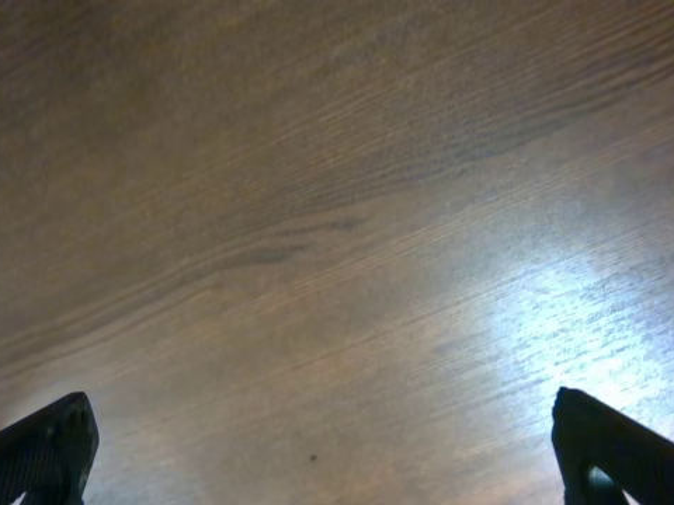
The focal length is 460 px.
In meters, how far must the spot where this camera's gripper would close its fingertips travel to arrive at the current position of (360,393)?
0.23

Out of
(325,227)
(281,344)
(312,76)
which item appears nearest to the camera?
(312,76)

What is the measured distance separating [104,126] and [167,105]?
42 millimetres

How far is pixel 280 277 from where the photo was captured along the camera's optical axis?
0.29 m

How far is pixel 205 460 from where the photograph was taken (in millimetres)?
328

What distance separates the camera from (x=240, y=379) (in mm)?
311

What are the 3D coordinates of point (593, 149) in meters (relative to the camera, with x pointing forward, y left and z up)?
(0.274, -0.150, 0.061)

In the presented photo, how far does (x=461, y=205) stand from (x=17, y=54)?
0.914 feet

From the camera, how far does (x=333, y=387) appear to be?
1.028 ft

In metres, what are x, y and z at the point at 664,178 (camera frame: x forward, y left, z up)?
(0.278, -0.194, 0.044)

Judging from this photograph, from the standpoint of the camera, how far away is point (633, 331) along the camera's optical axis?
11.96 inches

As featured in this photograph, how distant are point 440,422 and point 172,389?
0.19 m

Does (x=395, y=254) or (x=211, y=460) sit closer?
(x=395, y=254)

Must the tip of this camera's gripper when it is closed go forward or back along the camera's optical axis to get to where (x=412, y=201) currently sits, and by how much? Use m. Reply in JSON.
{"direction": "forward", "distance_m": 0.186}

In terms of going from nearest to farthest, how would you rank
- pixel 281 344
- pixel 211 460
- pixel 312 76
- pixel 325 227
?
1. pixel 312 76
2. pixel 325 227
3. pixel 281 344
4. pixel 211 460

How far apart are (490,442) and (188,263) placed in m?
0.24

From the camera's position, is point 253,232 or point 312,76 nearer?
point 312,76

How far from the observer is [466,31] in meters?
0.26

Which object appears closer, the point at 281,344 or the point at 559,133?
the point at 559,133

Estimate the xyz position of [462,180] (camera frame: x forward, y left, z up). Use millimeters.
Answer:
(277, -75, 43)

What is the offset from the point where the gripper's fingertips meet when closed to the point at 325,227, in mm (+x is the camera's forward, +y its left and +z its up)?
(189, 3, 50)

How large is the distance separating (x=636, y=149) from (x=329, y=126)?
0.593 feet

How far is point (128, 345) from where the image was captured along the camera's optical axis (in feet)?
1.00

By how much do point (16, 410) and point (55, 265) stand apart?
0.12 meters

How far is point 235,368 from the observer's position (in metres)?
0.31

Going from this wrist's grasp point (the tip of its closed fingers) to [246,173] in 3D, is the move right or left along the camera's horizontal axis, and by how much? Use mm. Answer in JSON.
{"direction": "left", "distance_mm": 50}

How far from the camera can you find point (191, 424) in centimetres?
32.0
